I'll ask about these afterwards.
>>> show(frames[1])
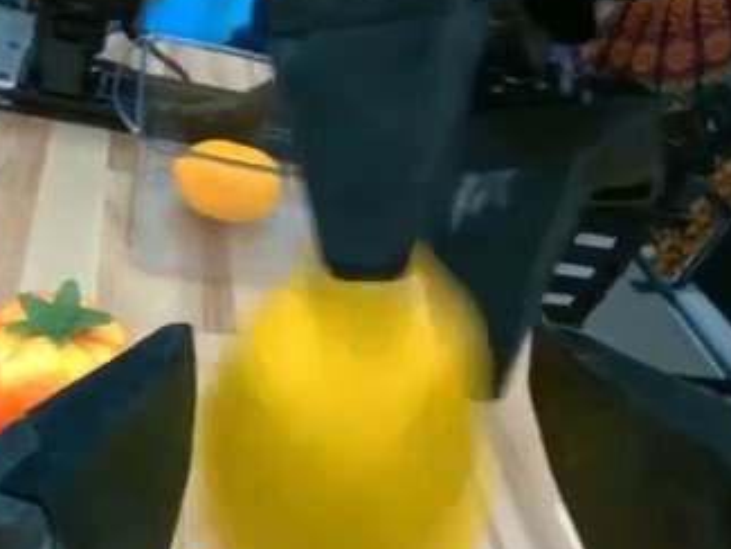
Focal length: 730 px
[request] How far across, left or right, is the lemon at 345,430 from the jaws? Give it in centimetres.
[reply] left: 0.3
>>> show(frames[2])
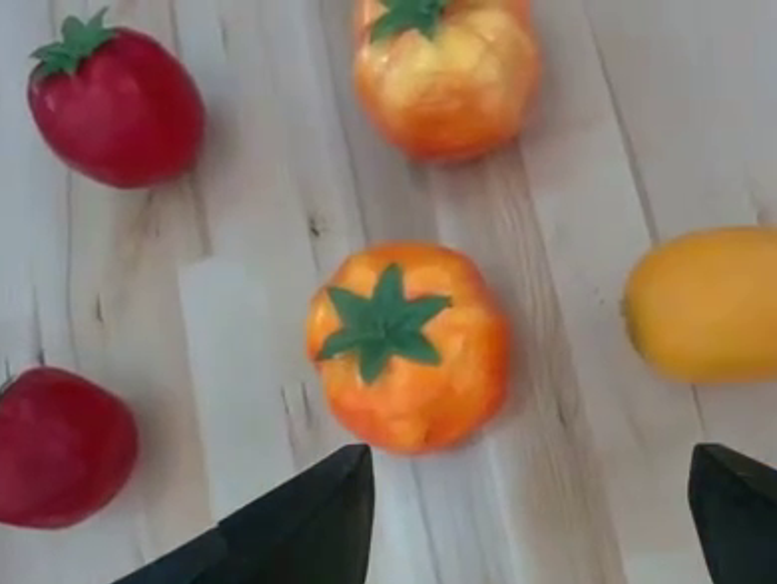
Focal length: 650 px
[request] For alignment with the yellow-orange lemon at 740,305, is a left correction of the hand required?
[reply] no
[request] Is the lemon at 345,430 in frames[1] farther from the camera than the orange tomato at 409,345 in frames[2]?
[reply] no
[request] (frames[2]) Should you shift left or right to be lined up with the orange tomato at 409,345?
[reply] left
